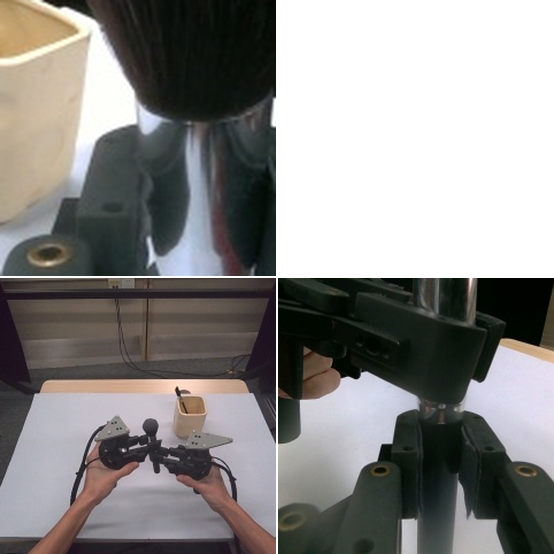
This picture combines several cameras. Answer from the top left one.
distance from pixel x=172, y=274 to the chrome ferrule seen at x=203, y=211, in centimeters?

1.5 cm

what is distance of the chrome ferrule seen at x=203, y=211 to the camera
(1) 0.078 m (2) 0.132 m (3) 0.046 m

(1)

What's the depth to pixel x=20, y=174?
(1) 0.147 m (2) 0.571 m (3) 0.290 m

(3)

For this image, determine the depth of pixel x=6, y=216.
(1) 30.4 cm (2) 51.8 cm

(1)

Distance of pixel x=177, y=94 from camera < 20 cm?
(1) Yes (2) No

(1)

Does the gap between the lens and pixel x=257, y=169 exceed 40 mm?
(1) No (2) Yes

(2)

